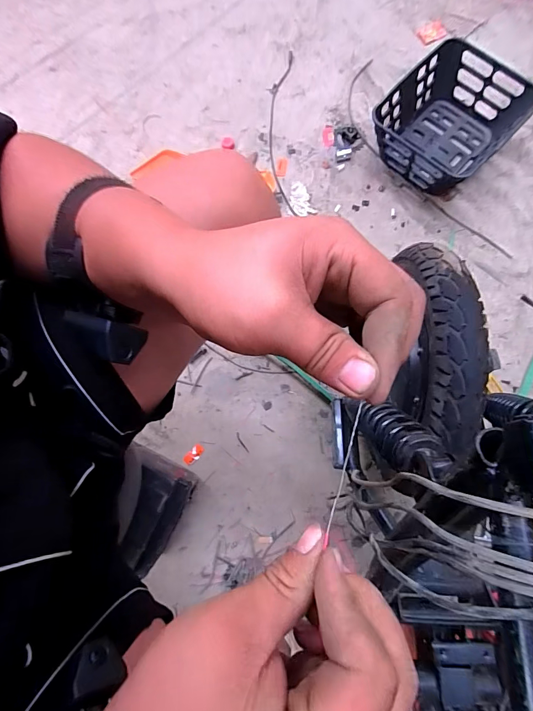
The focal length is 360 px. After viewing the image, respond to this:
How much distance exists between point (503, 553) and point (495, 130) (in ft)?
3.807

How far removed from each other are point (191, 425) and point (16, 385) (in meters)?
0.551

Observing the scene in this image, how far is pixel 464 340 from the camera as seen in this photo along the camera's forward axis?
405mm

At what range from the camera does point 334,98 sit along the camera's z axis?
3.678 feet

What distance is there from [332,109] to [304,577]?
120.0 cm

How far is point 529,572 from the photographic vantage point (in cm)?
14.3

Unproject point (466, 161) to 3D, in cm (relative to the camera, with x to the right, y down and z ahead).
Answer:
(52.8, -50.2, 98.9)

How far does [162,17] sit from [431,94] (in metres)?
0.807

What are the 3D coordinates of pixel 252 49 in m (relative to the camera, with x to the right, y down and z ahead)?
(-0.042, -0.901, 1.152)

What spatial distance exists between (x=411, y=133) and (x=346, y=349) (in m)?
1.101

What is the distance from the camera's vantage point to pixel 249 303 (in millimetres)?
149

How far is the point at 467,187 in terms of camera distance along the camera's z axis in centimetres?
97.0

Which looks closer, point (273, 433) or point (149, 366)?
point (149, 366)

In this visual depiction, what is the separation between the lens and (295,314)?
0.489 feet

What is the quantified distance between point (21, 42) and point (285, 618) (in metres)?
1.577

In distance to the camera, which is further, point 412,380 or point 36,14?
point 36,14

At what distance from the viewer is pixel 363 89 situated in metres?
1.071

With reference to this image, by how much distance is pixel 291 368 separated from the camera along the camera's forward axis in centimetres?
82.9

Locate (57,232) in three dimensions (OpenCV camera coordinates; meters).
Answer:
(-0.137, -0.078, 0.241)

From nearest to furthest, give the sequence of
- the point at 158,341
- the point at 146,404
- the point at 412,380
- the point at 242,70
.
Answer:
the point at 158,341 → the point at 146,404 → the point at 412,380 → the point at 242,70

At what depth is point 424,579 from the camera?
435 millimetres

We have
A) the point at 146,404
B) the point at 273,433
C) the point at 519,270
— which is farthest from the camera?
the point at 519,270
